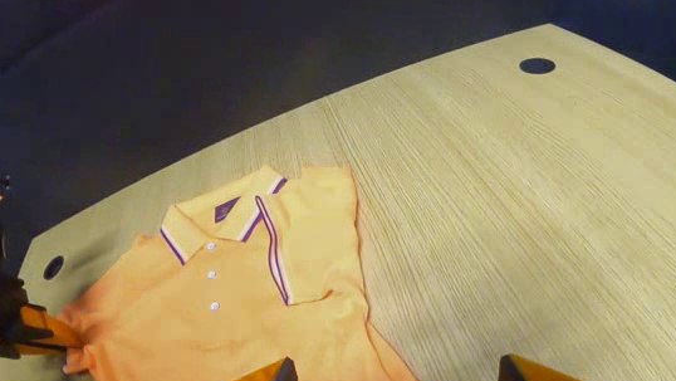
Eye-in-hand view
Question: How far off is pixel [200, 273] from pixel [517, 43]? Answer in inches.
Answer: 23.5 inches

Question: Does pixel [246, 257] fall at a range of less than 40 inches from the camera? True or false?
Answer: true

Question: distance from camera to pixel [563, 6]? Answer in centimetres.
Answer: 56.0 centimetres

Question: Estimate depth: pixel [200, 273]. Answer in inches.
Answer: 15.3 inches

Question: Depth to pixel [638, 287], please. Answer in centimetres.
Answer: 22.9 centimetres

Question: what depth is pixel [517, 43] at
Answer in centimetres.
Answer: 57.3 centimetres

